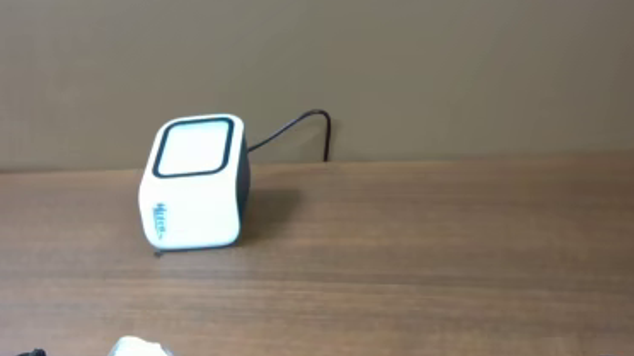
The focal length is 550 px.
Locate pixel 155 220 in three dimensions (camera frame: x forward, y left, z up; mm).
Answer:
(492, 143, -38)

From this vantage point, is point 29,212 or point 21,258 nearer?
point 21,258

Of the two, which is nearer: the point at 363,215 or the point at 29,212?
the point at 363,215

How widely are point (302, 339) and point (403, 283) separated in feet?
0.300

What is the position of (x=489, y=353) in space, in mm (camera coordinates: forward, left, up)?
(346, -109, -110)

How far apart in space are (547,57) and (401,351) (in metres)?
0.348

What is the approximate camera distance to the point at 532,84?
563mm

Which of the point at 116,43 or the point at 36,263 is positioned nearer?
the point at 36,263

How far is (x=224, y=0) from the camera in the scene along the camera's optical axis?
581mm

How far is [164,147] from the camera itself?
1.734 ft

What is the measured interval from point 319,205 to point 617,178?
289 mm

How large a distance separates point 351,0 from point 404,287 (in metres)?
0.298

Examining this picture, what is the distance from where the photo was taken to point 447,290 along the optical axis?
16.05 inches

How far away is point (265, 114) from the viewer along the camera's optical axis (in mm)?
634

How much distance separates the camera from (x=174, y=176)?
19.61 inches

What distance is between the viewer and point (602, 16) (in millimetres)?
521

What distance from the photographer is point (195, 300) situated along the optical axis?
43.4 centimetres

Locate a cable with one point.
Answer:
(328,135)
